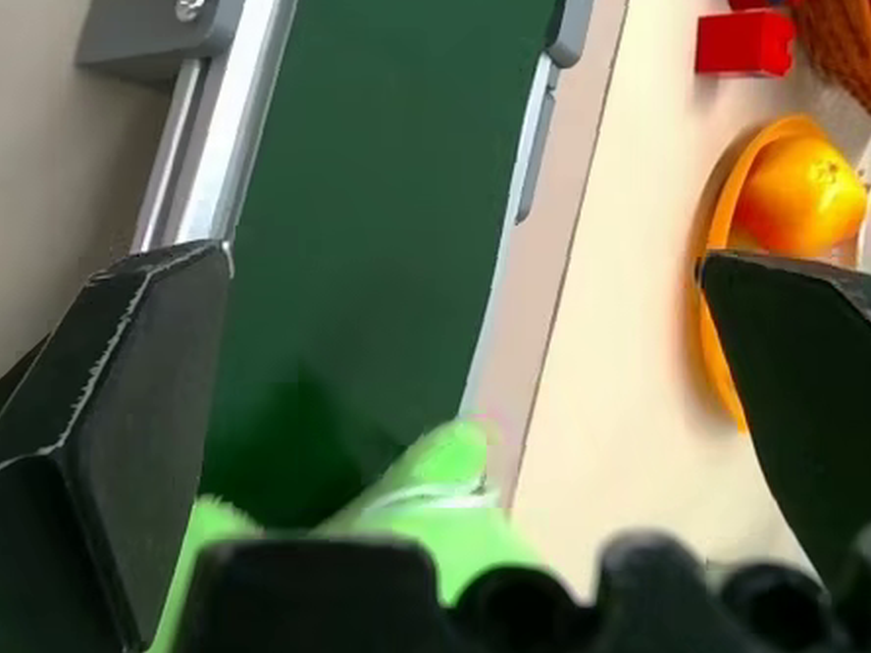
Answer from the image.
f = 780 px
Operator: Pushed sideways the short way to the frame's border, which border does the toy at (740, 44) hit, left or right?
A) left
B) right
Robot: B)
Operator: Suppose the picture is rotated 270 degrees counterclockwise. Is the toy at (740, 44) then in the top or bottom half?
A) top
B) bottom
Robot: B)
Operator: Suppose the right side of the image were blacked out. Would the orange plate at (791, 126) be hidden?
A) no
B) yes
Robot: B)
